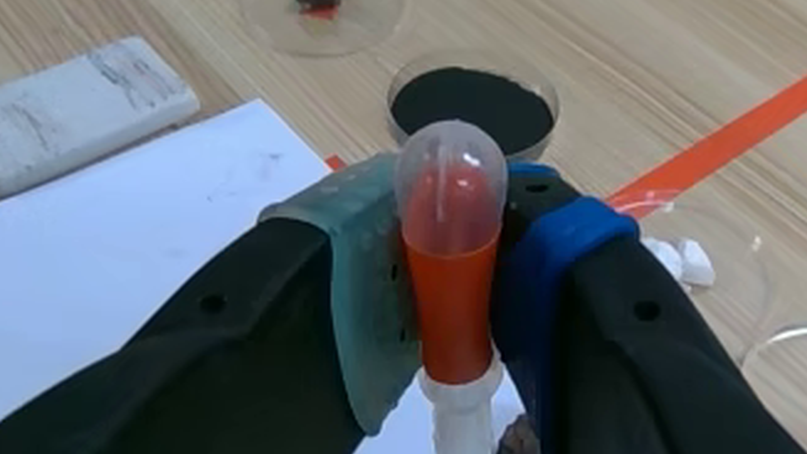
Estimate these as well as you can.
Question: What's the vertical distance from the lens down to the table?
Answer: 0.347 m

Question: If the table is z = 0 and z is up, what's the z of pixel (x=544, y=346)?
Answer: 0.265 m

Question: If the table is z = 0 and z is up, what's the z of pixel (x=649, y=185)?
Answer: 0.000 m

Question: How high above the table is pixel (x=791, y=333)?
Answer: 0.000 m

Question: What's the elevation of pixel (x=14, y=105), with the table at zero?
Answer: 0.015 m

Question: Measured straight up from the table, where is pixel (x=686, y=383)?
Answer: 0.282 m

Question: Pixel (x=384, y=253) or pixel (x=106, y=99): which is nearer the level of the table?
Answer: pixel (x=106, y=99)

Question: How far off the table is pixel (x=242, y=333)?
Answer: 0.277 m

